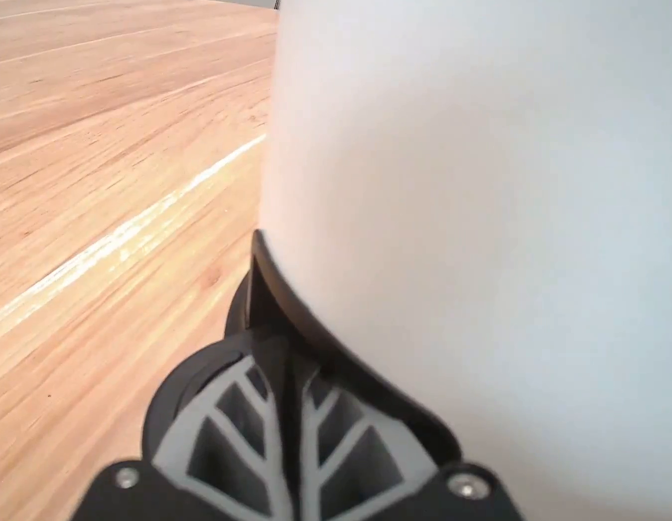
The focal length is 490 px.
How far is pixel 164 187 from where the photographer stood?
227 millimetres

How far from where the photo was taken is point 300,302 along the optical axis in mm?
102

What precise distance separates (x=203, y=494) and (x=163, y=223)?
0.493ft

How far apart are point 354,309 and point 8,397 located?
99 mm

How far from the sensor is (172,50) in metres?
0.461

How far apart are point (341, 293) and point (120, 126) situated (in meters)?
0.246

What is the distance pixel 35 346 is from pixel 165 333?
0.128ft

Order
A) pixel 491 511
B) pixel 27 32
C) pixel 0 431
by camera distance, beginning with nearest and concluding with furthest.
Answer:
pixel 491 511, pixel 0 431, pixel 27 32

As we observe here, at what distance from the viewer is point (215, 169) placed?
0.821ft

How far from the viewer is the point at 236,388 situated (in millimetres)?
95

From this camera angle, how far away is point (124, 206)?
20.6cm

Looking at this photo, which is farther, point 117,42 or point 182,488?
point 117,42

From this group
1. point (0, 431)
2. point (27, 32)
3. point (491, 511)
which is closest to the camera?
point (491, 511)

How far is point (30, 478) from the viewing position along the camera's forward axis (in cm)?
10.2

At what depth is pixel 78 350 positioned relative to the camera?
136 mm

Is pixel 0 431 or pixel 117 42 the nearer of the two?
pixel 0 431

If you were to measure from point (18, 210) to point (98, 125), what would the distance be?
0.108 meters

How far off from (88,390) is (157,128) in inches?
8.03

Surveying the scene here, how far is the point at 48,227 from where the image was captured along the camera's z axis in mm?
184

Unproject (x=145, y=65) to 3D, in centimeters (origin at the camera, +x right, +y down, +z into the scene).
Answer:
(-16.7, -17.4, 40.4)

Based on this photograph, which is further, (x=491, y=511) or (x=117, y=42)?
(x=117, y=42)

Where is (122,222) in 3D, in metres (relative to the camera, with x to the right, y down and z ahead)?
(-0.089, -0.016, 0.195)

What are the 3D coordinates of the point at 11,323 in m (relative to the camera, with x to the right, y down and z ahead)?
(-0.102, 0.020, 0.139)
